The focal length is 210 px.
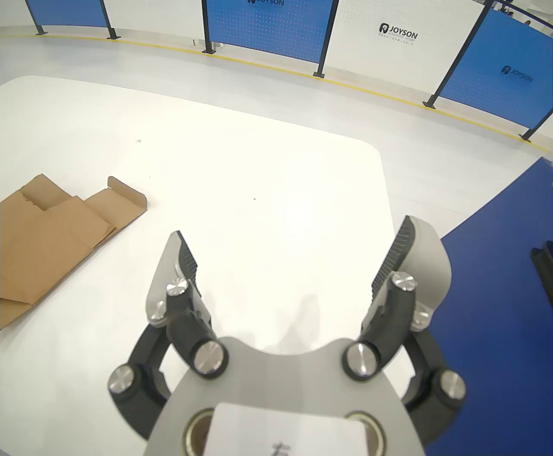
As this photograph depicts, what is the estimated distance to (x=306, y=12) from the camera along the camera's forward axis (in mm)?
2218

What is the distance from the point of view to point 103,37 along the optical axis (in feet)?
8.959

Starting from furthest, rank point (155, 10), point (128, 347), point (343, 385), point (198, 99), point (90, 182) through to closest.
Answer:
1. point (155, 10)
2. point (198, 99)
3. point (90, 182)
4. point (128, 347)
5. point (343, 385)

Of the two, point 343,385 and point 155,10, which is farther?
point 155,10

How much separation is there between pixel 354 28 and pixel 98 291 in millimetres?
3207

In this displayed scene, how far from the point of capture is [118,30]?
2.666m

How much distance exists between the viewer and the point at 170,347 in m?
0.191

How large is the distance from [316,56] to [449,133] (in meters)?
1.825

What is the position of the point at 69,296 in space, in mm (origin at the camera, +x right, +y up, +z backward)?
(-233, -85, -201)

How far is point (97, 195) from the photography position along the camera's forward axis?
278mm

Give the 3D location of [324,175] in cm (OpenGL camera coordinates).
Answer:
(7.7, 8.0, -38.6)

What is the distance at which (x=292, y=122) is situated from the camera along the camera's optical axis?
1906 millimetres

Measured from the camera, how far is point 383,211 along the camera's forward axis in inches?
13.86

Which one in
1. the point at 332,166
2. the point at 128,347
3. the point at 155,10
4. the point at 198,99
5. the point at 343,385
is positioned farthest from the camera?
the point at 155,10

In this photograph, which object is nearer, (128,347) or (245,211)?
(128,347)

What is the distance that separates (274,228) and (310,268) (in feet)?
0.249

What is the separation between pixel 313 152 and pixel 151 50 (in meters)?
3.496

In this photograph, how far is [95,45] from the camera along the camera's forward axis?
8.260ft

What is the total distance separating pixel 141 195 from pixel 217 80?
254.6 centimetres

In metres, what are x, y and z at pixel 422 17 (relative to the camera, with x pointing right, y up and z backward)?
(1.459, 2.133, -2.029)

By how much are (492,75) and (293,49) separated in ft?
7.664

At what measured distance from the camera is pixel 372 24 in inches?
86.51

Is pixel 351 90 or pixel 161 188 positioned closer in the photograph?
pixel 161 188
